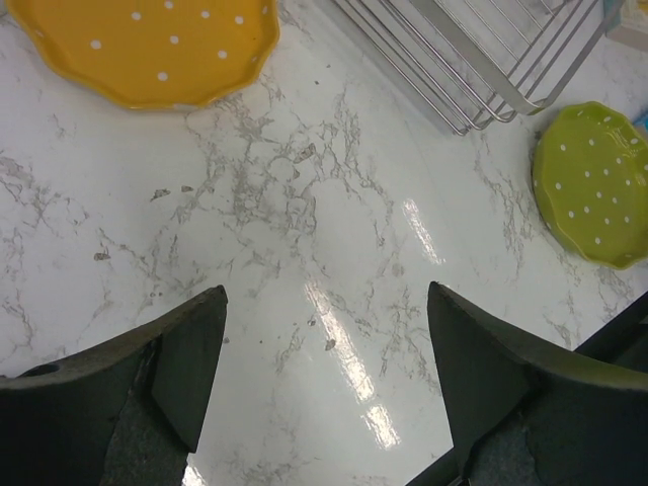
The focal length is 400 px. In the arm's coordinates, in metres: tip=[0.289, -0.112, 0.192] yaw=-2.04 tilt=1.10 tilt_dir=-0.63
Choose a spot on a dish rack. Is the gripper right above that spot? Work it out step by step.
Dish rack: at (484, 61)
Going straight down, the gripper lands at: (260, 309)
Offset right in the image: about 0.146 m
Offset up in the image: about 0.179 m
Image right, in the arm's axes = (cos(yaw), sin(yaw)) = (cos(-2.04), sin(-2.04)) = (-0.452, -0.892)
Image up, in the arm's axes = (-sin(yaw), cos(yaw)) = (0.892, -0.452)
Move = offset right * image right + offset up * image up = 0.146 * (-0.452, -0.892) + 0.179 * (0.892, -0.452) = (0.094, -0.211) m
Target = tip + move = (0.289, -0.112) + (0.094, -0.211) = (0.383, -0.323) m
Length of the move = sqrt(0.094^2 + (-0.211)^2) = 0.231 m
Lined up (within 0.02 m)? 0.231 >= 0.02, so no
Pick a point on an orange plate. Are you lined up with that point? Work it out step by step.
Orange plate: at (149, 55)
Going straight down, the gripper lands at: (260, 309)
Offset right in the image: about -0.096 m
Offset up in the image: about 0.197 m
Image right, in the arm's axes = (cos(yaw), sin(yaw)) = (cos(-2.04), sin(-2.04)) = (-0.452, -0.892)
Image up, in the arm's axes = (-sin(yaw), cos(yaw)) = (0.892, -0.452)
Move = offset right * image right + offset up * image up = -0.096 * (-0.452, -0.892) + 0.197 * (0.892, -0.452) = (0.219, -0.003) m
Target = tip + move = (0.289, -0.112) + (0.219, -0.003) = (0.508, -0.115) m
Length of the move = sqrt(0.219^2 + (-0.003)^2) = 0.219 m
Lined up (within 0.02 m)? 0.219 >= 0.02, so no
